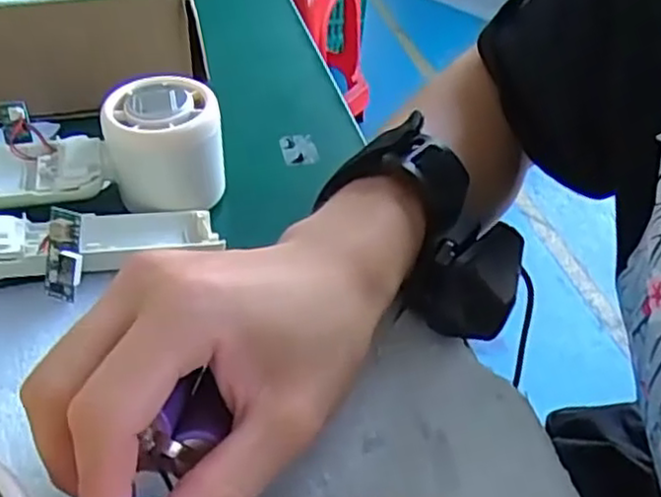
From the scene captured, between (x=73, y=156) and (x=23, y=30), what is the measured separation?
0.306 ft

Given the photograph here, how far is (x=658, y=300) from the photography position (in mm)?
257

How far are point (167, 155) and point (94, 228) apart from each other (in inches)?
2.03

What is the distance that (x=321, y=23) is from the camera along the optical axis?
1.56m

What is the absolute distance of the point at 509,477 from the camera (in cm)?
25.7

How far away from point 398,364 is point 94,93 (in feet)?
0.82

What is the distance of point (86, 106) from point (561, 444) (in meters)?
0.35

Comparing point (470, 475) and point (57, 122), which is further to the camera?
point (57, 122)

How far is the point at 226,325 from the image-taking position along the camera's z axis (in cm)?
19.4

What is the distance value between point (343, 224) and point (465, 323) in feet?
0.21

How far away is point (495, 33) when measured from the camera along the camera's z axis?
374 millimetres

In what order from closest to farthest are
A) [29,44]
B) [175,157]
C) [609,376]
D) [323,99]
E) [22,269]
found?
[22,269]
[175,157]
[29,44]
[323,99]
[609,376]

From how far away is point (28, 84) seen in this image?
15.75 inches

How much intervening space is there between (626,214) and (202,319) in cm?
19.9

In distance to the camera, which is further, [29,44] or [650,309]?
[29,44]

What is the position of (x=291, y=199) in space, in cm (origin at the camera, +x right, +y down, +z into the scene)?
(-2.3, -2.8, 41.4)

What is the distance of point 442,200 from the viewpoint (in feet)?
0.99

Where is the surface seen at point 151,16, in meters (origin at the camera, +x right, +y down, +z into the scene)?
(-0.101, -0.131, 0.397)

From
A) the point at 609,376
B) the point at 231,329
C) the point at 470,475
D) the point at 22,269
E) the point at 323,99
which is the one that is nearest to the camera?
the point at 231,329

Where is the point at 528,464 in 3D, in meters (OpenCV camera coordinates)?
(0.071, 0.078, 0.261)

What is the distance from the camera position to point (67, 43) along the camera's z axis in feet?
1.29

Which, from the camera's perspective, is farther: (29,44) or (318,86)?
(318,86)

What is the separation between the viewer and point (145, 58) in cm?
41.4
